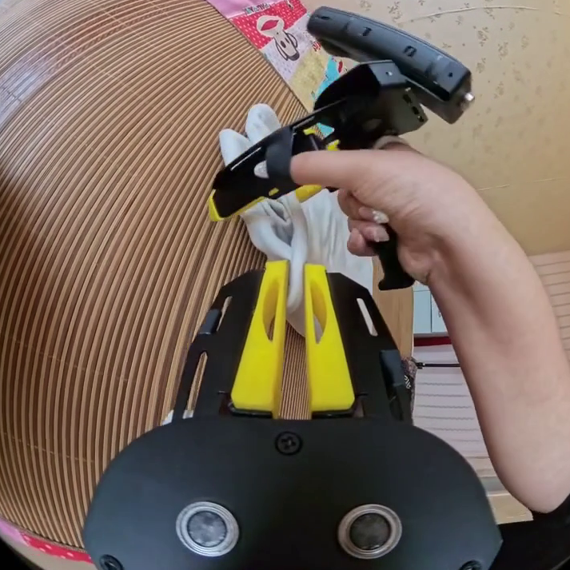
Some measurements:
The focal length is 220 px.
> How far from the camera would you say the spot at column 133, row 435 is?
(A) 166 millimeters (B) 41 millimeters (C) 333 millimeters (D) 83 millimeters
(A)
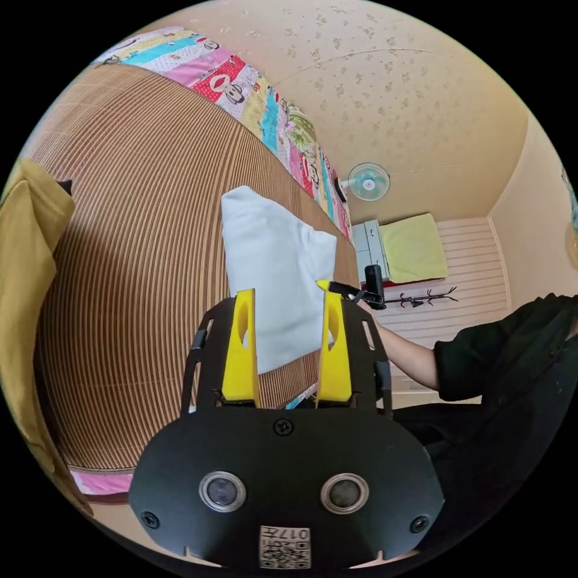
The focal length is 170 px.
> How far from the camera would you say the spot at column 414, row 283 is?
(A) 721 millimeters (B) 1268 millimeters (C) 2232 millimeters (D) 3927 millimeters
(C)
